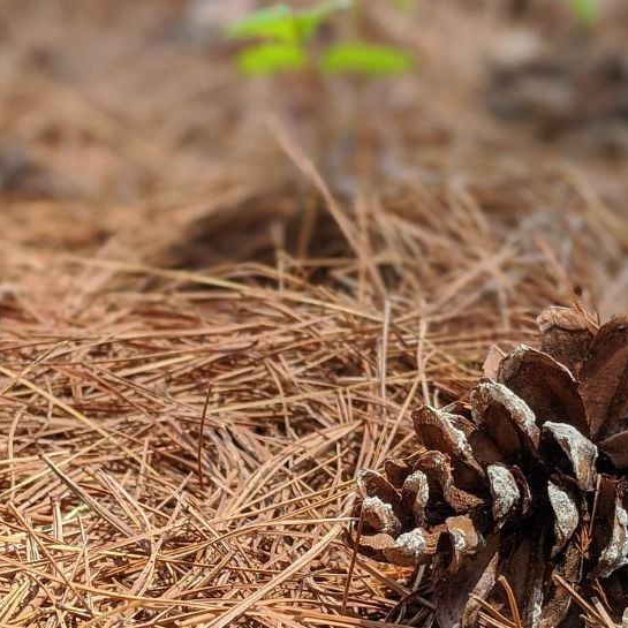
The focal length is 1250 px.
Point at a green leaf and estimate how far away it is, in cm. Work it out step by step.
Position in the image: (364, 59)
Edges: (320, 58), (411, 61)
Size in pixels = √((411 - 320)² + (61 - 58)²) = 91 px
Actual size ≈ 3.8 cm
Distance = focal length × actual size / size in pixels = 1250 × 3.8 / 91 = 52.2 cm
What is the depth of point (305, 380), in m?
0.389
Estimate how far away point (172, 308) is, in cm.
43.2
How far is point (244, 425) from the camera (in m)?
0.380
